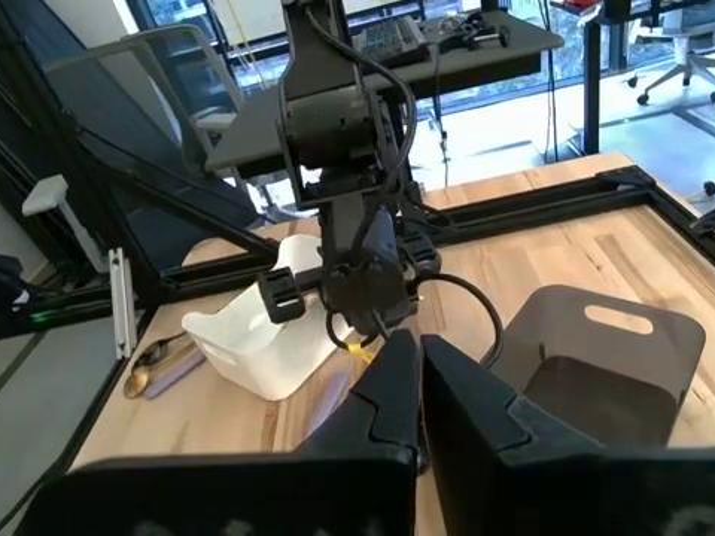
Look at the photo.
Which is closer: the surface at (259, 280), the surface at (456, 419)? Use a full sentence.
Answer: Of the surface at (456, 419) and the surface at (259, 280), the one nearer the lens is the surface at (456, 419).
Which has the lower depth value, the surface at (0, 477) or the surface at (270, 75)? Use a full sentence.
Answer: In the depth comparison of the surface at (0, 477) and the surface at (270, 75), the closer one is the surface at (0, 477).
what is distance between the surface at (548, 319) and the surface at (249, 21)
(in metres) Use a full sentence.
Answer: From the surface at (548, 319) to the surface at (249, 21) it is 3.053 m.
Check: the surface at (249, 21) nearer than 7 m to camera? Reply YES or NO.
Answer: YES
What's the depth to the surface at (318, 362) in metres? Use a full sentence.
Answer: Seen from the camera, the surface at (318, 362) lies at a depth of 0.527 m.
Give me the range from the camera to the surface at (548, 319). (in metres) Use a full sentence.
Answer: The surface at (548, 319) is at a depth of 0.448 m.
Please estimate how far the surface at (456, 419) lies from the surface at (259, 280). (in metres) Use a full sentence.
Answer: The surface at (456, 419) and the surface at (259, 280) are 0.408 m apart.
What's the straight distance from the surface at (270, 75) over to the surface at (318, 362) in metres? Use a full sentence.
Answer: The distance separating the surface at (270, 75) and the surface at (318, 362) is roughly 3.014 m.
